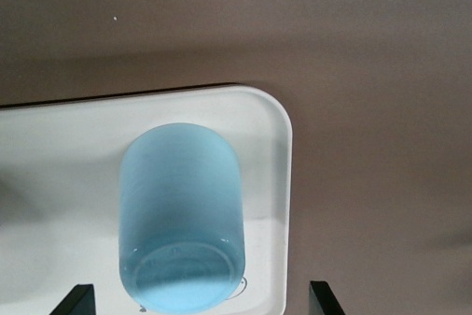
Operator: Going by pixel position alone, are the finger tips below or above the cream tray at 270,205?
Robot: Below.
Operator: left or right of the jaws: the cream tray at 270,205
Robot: Right.
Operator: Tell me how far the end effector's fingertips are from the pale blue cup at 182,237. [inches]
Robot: About 1.4 in.
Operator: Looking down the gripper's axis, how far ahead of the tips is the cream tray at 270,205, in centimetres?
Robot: About 9.2 cm.
